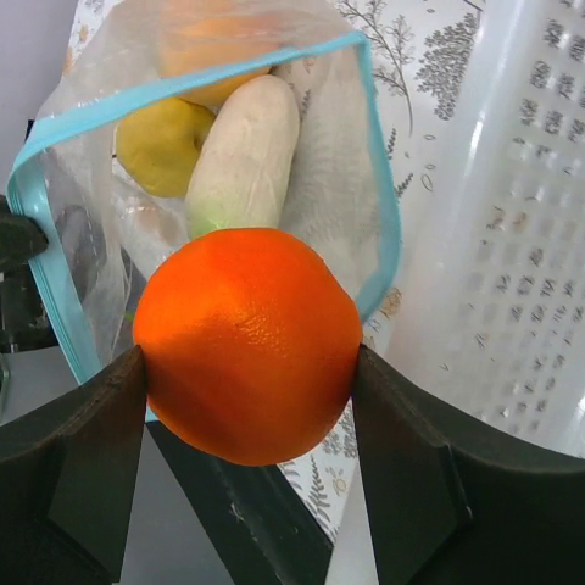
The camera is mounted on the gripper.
Q: Nearer to camera: the yellow toy fruit located at (161, 139), or the orange fruit located at (248, 329)?
(1) the yellow toy fruit
(2) the orange fruit
A: 2
Q: Would you mind estimating how wide the orange fruit located at (248, 329) is?
(1) 6 cm
(2) 12 cm
A: 1
